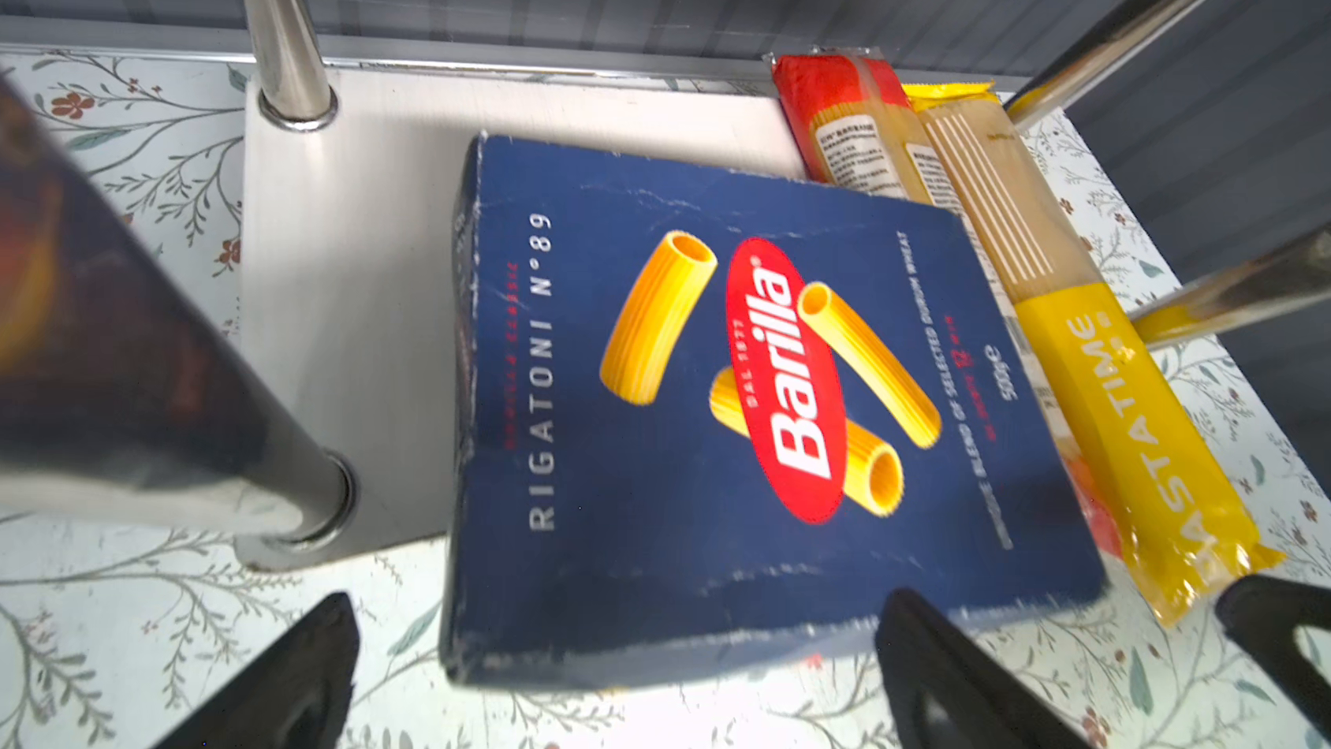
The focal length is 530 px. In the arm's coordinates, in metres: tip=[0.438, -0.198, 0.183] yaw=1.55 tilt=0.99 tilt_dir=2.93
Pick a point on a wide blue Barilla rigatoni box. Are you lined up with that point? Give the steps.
Wide blue Barilla rigatoni box: at (761, 400)
Where the gripper would land if it went straight down: (576, 626)
Gap right in the image ≈ 0.055 m
Gap up in the image ≈ 0.056 m
Image right, in the arm's axes = (cos(yaw), sin(yaw)) = (cos(1.55), sin(1.55)) = (0.021, 1.000)
Image up, in the arm's axes = (-sin(yaw), cos(yaw)) = (-1.000, 0.021)
Move = gap right * image right + gap up * image up = 0.055 * (0.021, 1.000) + 0.056 * (-1.000, 0.021) = (-0.055, 0.056) m
Target = tip + move = (0.438, -0.198) + (-0.055, 0.056) = (0.383, -0.142) m
Length of the move = sqrt((-0.055)^2 + 0.056^2) = 0.078 m
Lined up (within 0.02 m)? 0.078 >= 0.02, so no
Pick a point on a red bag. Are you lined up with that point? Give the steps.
Red bag: at (836, 115)
Where the gripper would land if it went straight down: (576, 626)
Gap right in the image ≈ 0.153 m
Gap up in the image ≈ 0.240 m
Image right, in the arm's axes = (cos(yaw), sin(yaw)) = (cos(1.55), sin(1.55)) = (0.021, 1.000)
Image up, in the arm's axes = (-sin(yaw), cos(yaw)) = (-1.000, 0.021)
Move = gap right * image right + gap up * image up = 0.153 * (0.021, 1.000) + 0.240 * (-1.000, 0.021) = (-0.237, 0.158) m
Target = tip + move = (0.438, -0.198) + (-0.237, 0.158) = (0.201, -0.040) m
Length of the move = sqrt((-0.237)^2 + 0.158^2) = 0.285 m
Lined up (within 0.02 m)? 0.285 >= 0.02, so no
